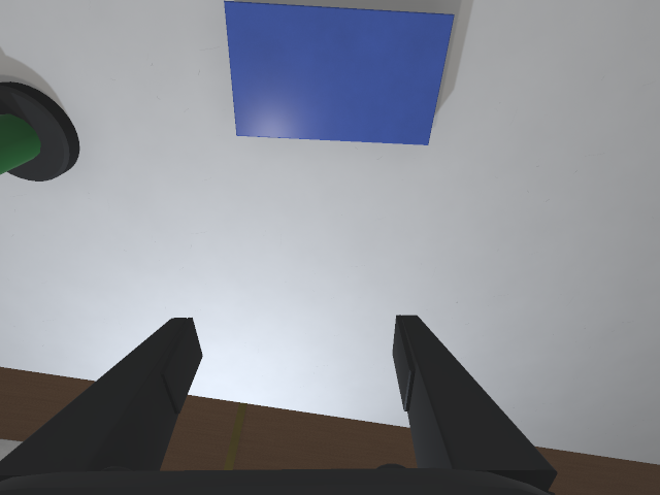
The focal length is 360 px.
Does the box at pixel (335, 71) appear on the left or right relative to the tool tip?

right

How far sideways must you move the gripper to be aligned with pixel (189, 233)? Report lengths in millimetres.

left: 153

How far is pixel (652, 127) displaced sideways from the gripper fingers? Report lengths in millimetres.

right: 323

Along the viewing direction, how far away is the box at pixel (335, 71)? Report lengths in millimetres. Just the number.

290

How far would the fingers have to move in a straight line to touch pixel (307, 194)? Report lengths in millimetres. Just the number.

300

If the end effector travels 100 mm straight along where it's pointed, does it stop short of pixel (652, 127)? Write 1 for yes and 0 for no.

1

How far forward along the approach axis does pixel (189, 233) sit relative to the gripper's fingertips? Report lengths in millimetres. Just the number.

294

